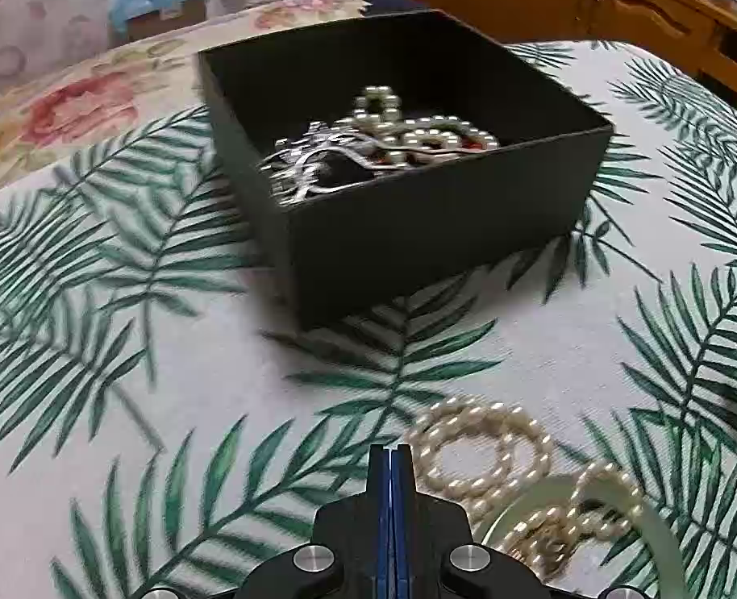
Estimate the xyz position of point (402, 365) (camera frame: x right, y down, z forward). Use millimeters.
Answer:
(11, 22, 163)

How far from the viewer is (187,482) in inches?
5.34

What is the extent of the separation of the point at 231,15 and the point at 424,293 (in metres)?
1.27

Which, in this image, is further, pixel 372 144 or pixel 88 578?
pixel 372 144

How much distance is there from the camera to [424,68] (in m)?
0.25

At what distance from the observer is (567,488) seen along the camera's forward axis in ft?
0.41

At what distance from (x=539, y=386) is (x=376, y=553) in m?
0.10

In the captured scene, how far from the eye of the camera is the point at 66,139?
0.79m

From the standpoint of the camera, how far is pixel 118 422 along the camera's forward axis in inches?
5.79

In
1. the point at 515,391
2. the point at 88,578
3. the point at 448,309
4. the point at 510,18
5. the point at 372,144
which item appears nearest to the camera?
the point at 88,578

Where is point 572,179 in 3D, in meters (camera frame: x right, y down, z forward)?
(0.076, -0.046, 0.172)

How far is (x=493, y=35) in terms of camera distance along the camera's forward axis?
155.7cm

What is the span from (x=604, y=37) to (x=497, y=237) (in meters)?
1.40

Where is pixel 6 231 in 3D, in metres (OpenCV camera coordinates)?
(-0.188, -0.039, 0.206)

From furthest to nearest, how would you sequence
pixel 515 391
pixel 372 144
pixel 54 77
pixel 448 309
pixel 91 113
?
pixel 54 77 > pixel 91 113 > pixel 372 144 > pixel 448 309 > pixel 515 391

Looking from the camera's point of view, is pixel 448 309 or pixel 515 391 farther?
pixel 448 309

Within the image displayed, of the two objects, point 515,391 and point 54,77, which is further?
point 54,77

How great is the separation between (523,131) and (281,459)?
0.557 feet

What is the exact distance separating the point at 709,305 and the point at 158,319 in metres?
0.23

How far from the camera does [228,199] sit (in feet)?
0.71

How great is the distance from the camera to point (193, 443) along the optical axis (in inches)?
5.66

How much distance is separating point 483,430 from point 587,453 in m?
0.04

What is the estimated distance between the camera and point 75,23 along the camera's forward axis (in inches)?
56.22
